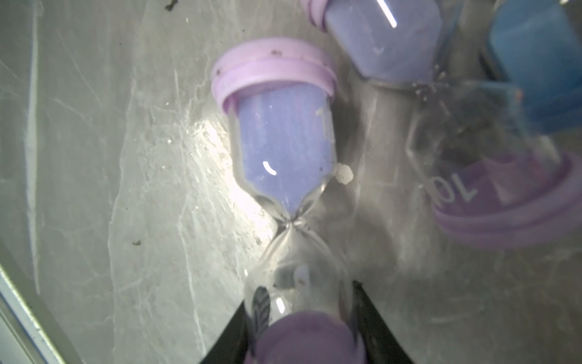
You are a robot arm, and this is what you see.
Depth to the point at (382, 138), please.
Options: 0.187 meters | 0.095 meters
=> 0.095 meters
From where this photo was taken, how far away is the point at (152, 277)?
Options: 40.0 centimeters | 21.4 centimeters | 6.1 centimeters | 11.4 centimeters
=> 11.4 centimeters
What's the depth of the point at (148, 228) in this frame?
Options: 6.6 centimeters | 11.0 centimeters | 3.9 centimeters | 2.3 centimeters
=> 11.0 centimeters
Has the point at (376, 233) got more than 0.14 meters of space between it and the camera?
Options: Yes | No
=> No
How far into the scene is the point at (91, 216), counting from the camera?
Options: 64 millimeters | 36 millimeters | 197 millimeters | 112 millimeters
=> 112 millimeters
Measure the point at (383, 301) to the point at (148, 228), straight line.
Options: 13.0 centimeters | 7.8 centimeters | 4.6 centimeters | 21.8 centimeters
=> 13.0 centimeters
